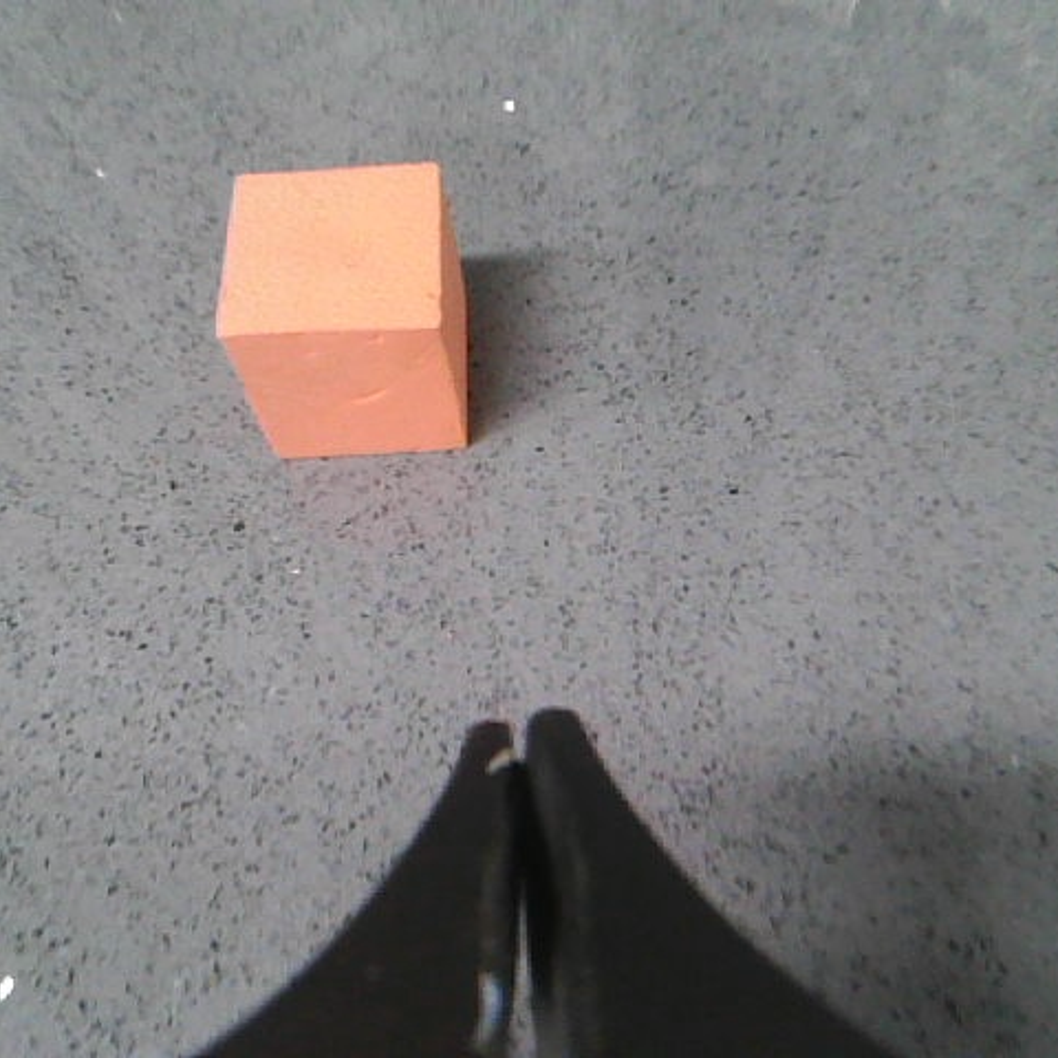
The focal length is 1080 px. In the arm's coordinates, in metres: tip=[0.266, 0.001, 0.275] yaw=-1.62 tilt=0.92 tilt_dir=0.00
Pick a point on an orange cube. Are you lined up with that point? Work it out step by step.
Orange cube: pixel (342, 314)
Going straight down, the gripper lands at: (601, 1015)
Offset right in the image ≈ -0.057 m
Offset up in the image ≈ 0.160 m
Image right, in the arm's axes = (cos(yaw), sin(yaw)) = (cos(-1.62), sin(-1.62)) = (-0.049, -0.999)
Image up, in the arm's axes = (-sin(yaw), cos(yaw)) = (0.999, -0.049)
Move = offset right × image right + offset up × image up = -0.057 × (-0.049, -0.999) + 0.160 × (0.999, -0.049) = (0.163, 0.049) m
New position = tip + move = (0.266, 0.001) + (0.163, 0.049) = (0.429, 0.050) m
Length of the move = √(0.163² + 0.049²) = 0.170 m
Lined up (within 0.02 m)? 0.170 ≥ 0.02, so no
